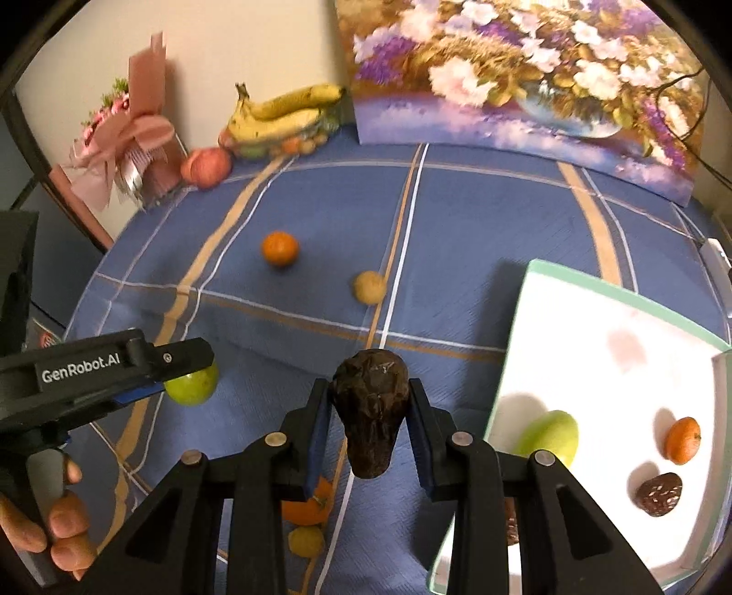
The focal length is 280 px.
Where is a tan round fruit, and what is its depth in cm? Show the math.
Position in the image: (369, 287)
Opposite edges: (369, 270), (369, 305)
Size in the image = 305 − 270 = 35 px
Actual size ≈ 2.7 cm
Depth = focal length × actual size / size in the image = 280 × 2.7 / 35 = 21.6 cm
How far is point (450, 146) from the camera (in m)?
0.321
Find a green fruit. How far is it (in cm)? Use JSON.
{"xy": [549, 435], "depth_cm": 11.6}
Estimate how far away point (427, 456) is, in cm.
7.2
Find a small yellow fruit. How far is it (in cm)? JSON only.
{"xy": [305, 540], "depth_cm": 12.2}
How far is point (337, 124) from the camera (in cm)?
37.9
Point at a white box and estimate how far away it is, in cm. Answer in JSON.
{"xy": [526, 321], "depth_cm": 18.4}
